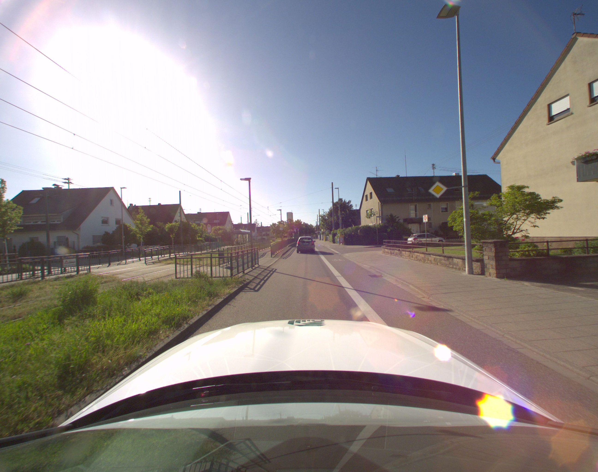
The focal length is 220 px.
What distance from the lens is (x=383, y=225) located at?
3100cm

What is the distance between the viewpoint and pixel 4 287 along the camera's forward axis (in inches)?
318

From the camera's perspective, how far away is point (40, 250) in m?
26.6

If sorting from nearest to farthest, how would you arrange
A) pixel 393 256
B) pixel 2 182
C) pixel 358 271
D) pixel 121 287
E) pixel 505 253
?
pixel 121 287 → pixel 505 253 → pixel 358 271 → pixel 393 256 → pixel 2 182

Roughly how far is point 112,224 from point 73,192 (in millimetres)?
6859

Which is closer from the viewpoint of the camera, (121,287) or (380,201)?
(121,287)

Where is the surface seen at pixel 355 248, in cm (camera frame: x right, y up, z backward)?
(581, -153, -2480)

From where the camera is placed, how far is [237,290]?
6.20 meters

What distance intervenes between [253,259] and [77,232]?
3106 cm

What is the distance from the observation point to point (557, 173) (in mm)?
12440

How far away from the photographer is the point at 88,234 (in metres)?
29.2

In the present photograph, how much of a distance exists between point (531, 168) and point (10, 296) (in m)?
24.7

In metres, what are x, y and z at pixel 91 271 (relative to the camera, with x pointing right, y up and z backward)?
(-12.23, -2.08, -12.93)

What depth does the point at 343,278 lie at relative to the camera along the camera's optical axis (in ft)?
26.2

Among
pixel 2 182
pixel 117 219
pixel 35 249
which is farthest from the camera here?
pixel 117 219

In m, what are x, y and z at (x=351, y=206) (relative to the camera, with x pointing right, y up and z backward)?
(10.55, 6.15, -48.88)

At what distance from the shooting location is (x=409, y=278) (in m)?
7.14

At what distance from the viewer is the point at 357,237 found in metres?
30.7

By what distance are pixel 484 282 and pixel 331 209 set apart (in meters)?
44.3

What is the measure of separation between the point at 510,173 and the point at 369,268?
1313cm

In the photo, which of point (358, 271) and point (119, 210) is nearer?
point (358, 271)

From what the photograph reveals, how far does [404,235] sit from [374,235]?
4.62 metres

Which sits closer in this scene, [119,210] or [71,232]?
[71,232]
